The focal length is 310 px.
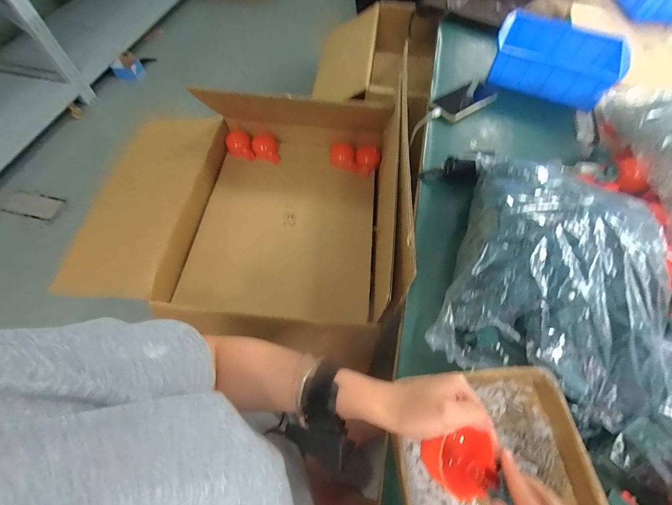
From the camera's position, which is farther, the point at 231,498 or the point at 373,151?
the point at 373,151

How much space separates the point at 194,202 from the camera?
24.18 inches

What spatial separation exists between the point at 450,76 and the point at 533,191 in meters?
0.44

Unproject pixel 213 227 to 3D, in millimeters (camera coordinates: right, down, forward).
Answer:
(-257, -53, 640)

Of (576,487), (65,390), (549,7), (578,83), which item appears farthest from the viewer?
(549,7)

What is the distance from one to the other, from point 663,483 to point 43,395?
542 mm

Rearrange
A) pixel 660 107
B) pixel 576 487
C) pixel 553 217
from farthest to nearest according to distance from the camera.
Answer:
1. pixel 660 107
2. pixel 553 217
3. pixel 576 487

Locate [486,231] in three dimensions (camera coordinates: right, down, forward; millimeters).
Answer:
(200, -27, 407)

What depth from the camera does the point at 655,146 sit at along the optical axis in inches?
19.55

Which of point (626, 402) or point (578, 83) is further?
point (578, 83)

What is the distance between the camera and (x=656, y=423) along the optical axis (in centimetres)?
32.9

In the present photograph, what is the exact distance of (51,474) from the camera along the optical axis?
0.14 m

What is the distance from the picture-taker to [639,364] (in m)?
0.35

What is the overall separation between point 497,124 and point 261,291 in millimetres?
616

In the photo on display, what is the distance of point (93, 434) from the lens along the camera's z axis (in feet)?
0.53

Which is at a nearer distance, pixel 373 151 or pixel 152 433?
pixel 152 433

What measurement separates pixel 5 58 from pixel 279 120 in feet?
5.83

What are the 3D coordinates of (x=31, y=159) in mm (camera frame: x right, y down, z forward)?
(-1320, -404, 1321)

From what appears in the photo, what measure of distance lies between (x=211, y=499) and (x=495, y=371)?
0.31m

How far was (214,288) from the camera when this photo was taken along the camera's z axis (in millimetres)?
638

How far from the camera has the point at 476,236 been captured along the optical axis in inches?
16.51

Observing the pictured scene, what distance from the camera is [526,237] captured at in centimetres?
37.9

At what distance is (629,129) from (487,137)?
219 millimetres
